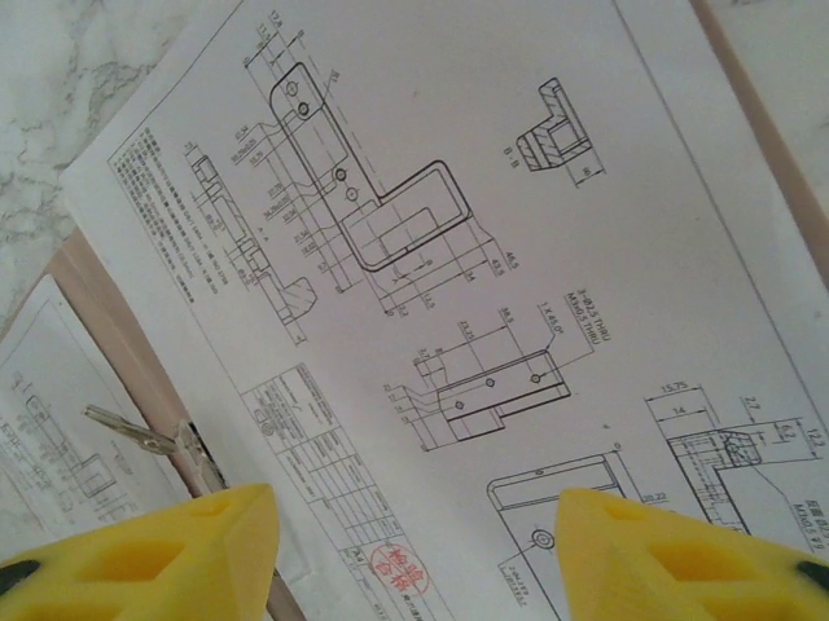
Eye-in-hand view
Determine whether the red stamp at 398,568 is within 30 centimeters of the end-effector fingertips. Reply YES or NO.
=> YES.
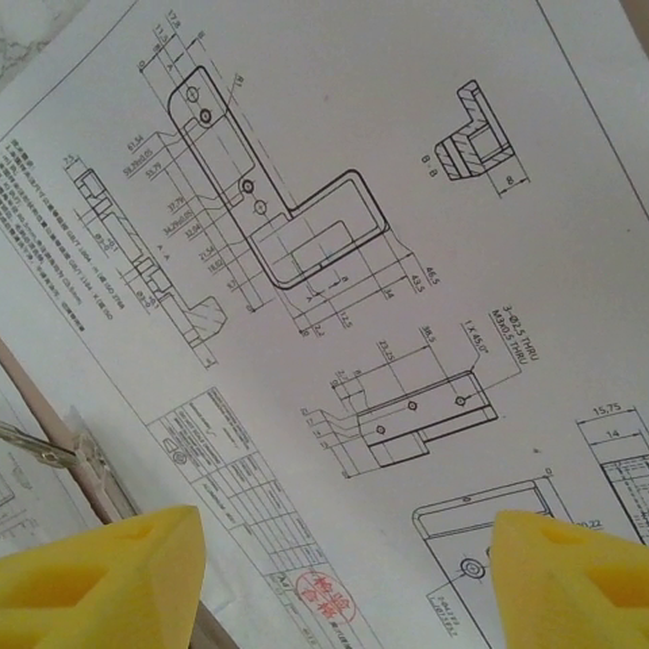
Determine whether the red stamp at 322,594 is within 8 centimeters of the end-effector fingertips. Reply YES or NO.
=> NO.
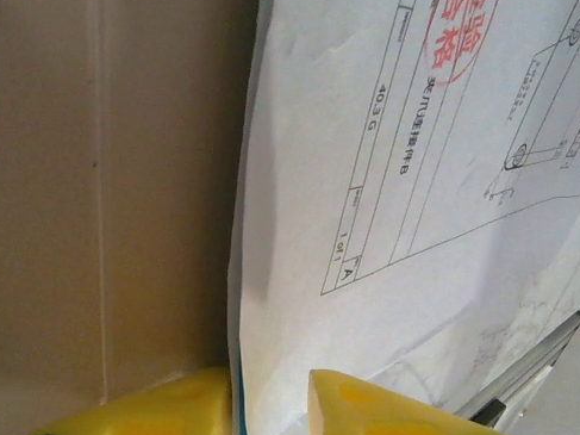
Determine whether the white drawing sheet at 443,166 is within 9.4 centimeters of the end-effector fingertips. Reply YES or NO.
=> YES.
